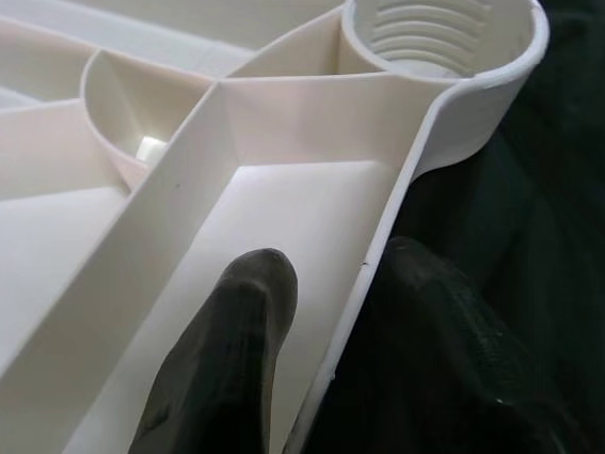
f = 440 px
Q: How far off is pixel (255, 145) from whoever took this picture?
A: It's roughly 15.3 centimetres from the lens.
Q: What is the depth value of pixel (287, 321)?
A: I'd estimate 8.4 centimetres.
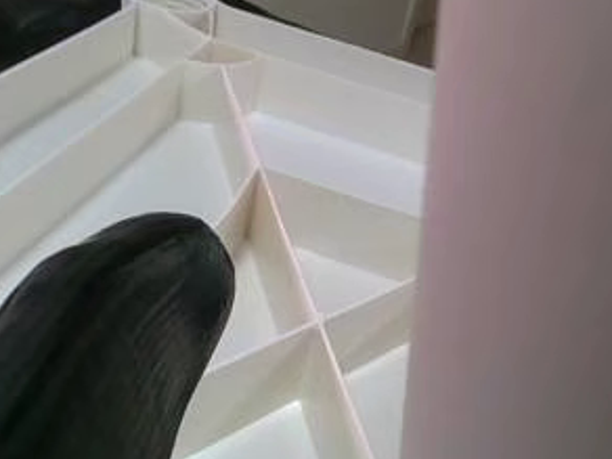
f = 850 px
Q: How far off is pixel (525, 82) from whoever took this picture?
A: It's roughly 5.1 centimetres from the lens.
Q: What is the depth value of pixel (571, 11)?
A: I'd estimate 4.7 centimetres.
